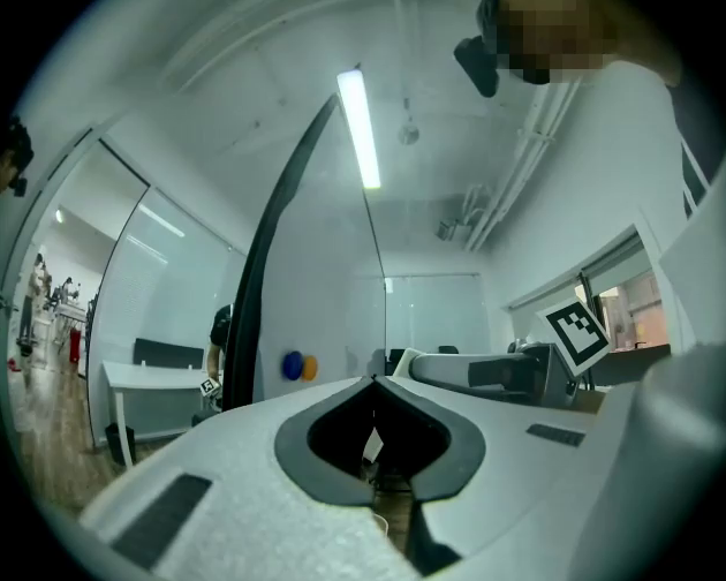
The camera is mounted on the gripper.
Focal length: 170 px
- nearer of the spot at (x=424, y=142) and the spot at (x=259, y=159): spot at (x=424, y=142)
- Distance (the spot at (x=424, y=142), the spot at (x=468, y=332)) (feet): 8.9
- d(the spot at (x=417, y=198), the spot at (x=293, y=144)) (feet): 6.9
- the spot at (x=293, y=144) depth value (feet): 6.1
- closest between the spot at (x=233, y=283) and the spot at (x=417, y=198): spot at (x=233, y=283)
